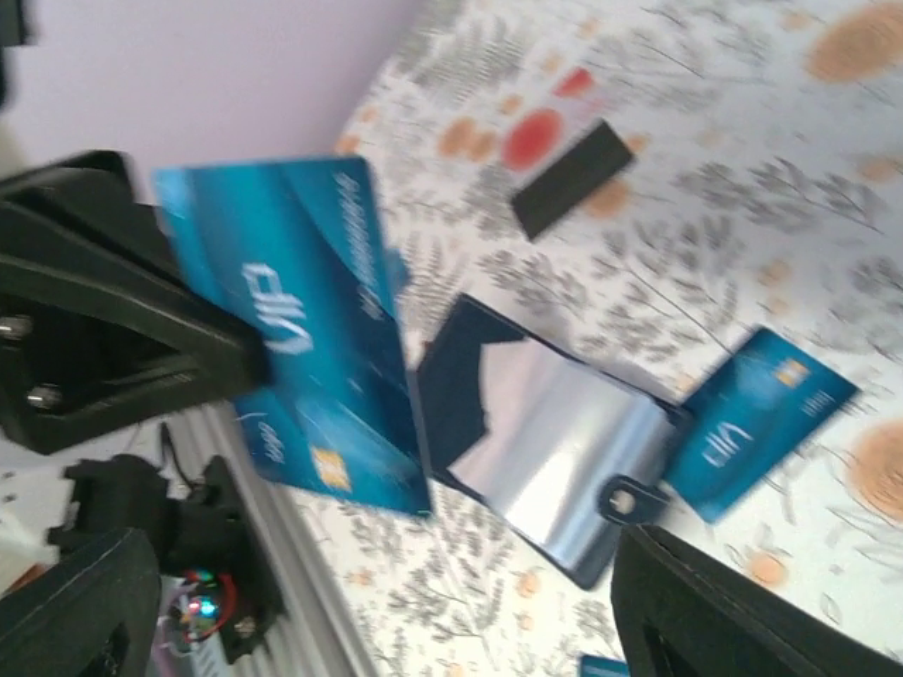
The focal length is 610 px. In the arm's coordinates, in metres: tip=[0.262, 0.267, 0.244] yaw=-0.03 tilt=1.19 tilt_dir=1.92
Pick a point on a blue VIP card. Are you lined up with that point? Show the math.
Blue VIP card: at (274, 226)
Going straight down, the gripper lands at: (807, 675)
Offset right in the picture ≈ -0.008 m
Offset up in the picture ≈ 0.059 m
Picture right, in the arm's axes = (cos(yaw), sin(yaw)) = (cos(-0.03), sin(-0.03)) = (1.000, -0.030)
Picture up, in the arm's axes = (-sin(yaw), cos(yaw)) = (0.030, 1.000)
Move = offset right * picture right + offset up * picture up = -0.008 * (1.000, -0.030) + 0.059 * (0.030, 1.000) = (-0.006, 0.059) m
New position = tip + move = (0.262, 0.267) + (-0.006, 0.059) = (0.256, 0.326) m
Distance to move = sqrt((-0.006)^2 + 0.059^2) = 0.059 m
Lined up (within 0.02 m)? 0.059 >= 0.02, so no
